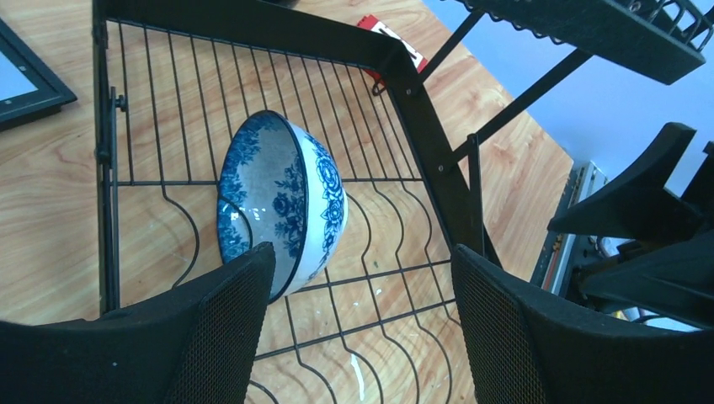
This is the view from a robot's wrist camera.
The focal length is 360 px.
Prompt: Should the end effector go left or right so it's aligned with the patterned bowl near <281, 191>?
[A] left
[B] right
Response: [A] left

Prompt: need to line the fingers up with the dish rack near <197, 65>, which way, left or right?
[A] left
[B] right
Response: [A] left

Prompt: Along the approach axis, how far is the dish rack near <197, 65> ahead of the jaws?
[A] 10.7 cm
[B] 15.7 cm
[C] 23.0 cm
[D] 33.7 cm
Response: [C] 23.0 cm

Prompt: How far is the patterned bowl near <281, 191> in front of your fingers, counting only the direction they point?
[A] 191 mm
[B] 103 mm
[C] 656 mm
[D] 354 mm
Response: [B] 103 mm

